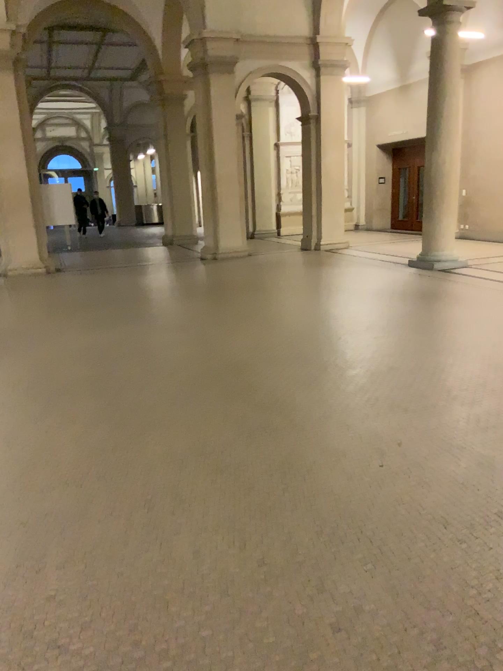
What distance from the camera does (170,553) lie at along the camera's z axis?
7.82 feet

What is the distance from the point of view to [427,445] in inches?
127

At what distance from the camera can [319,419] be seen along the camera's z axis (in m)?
3.66

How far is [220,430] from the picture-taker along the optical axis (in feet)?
11.8

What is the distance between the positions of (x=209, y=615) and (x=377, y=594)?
2.06 ft

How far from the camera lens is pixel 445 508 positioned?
103 inches

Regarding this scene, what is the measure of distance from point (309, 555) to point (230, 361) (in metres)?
2.70

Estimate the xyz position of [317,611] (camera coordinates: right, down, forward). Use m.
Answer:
(0.24, 1.03, 2.02)

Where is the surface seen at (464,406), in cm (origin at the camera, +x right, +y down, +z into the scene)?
(144, 53, 375)

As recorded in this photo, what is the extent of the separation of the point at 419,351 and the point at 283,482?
2.46 metres

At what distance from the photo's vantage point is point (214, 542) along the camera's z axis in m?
2.44

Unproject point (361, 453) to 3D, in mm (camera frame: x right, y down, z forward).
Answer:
(633, 713, 3166)

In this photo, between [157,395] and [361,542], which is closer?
[361,542]

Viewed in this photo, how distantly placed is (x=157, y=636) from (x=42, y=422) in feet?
7.37

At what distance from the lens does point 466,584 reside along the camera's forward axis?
2.12 m

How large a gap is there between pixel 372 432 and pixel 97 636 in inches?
79.0

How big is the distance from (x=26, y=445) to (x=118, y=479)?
0.84 meters

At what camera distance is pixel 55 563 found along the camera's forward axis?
234 cm

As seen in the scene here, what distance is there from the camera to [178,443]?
3424 millimetres
